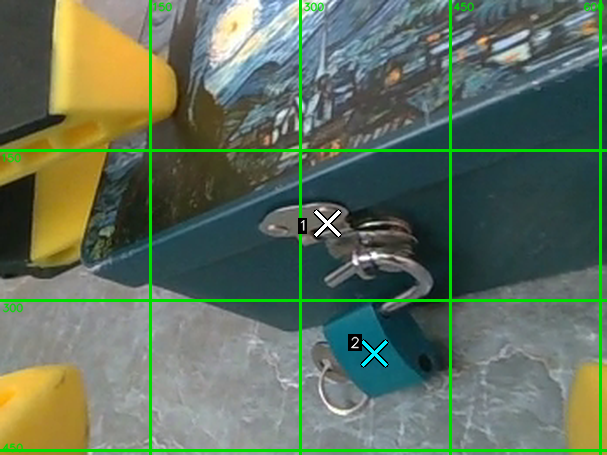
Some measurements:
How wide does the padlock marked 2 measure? roughly 2.4 cm
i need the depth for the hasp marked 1 roughly 14.5 cm
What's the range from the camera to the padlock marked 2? roughly 17.4 cm
